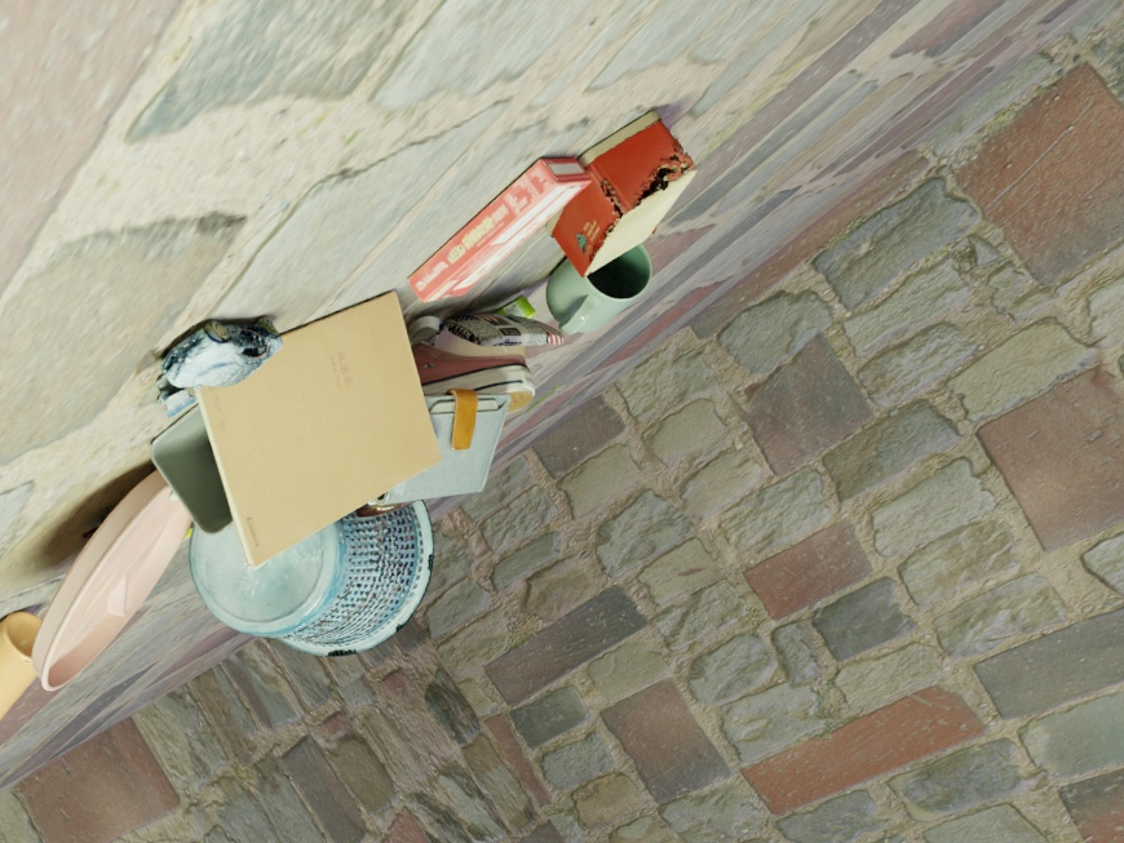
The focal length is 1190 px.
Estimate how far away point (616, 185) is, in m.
0.992
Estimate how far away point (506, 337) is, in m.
1.189
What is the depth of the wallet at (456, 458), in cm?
104.1
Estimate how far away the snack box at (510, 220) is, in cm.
95.3
